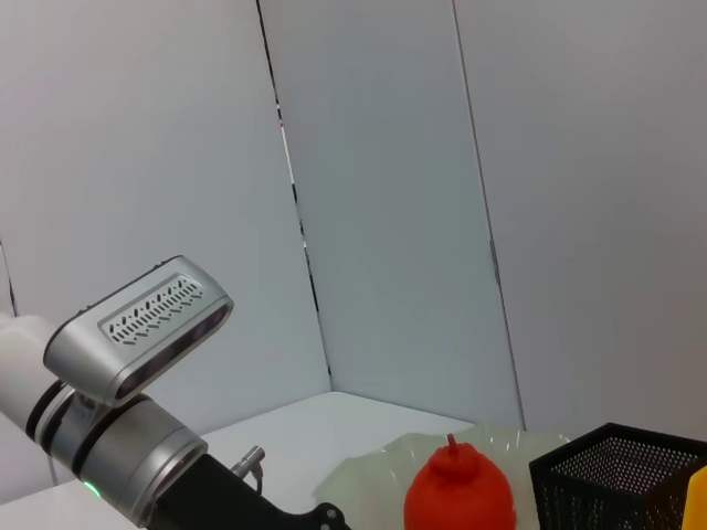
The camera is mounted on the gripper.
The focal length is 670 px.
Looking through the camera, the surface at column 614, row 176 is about fifty-six centimetres away.
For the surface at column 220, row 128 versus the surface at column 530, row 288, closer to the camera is the surface at column 530, row 288.
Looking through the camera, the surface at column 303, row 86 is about ninety-two centimetres away.
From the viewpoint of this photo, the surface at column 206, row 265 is ninety-four centimetres away.
